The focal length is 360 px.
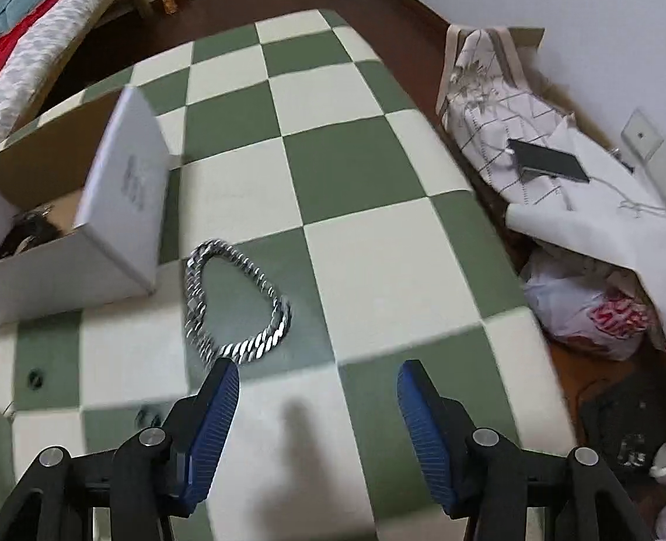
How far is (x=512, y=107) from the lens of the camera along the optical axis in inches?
23.56

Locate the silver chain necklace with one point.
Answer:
(234, 302)

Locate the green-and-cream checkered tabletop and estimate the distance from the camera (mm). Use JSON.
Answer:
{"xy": [377, 170], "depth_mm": 219}

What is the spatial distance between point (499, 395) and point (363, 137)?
0.180 metres

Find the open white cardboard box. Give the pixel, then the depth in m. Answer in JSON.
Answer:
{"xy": [86, 252], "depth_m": 0.143}

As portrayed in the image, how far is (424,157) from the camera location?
0.727 feet

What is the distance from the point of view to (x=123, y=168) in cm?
16.6

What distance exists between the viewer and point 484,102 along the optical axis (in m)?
0.588

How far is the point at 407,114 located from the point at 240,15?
1.602 m

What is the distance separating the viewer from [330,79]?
270 mm

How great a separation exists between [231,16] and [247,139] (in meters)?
1.601

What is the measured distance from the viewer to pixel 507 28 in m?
0.532

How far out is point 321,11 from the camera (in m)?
0.344

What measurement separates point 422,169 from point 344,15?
4.637 feet

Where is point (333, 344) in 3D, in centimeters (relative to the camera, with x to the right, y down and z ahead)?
(0.0, 3.6, 17.2)

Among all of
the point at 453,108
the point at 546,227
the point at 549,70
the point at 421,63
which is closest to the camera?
the point at 546,227

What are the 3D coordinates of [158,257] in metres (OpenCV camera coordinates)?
(-0.107, -0.008, 0.203)

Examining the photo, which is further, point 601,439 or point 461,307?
point 601,439

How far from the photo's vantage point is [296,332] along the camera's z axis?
17.6 centimetres

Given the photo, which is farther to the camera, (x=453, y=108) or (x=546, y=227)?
(x=453, y=108)
